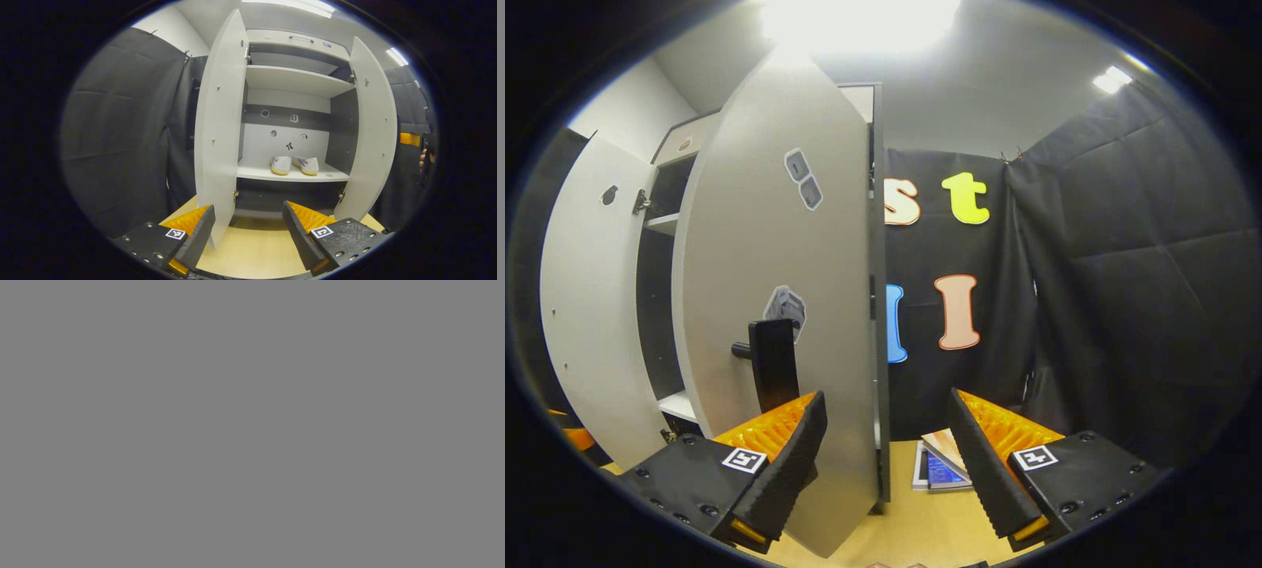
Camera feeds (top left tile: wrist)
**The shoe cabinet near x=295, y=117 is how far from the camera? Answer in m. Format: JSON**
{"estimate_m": 0.681}

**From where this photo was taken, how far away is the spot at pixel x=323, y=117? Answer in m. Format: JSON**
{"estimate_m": 0.654}

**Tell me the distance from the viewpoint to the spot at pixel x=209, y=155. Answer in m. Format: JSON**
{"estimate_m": 0.205}

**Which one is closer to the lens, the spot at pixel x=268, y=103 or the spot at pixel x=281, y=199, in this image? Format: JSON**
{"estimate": "spot at pixel x=281, y=199"}

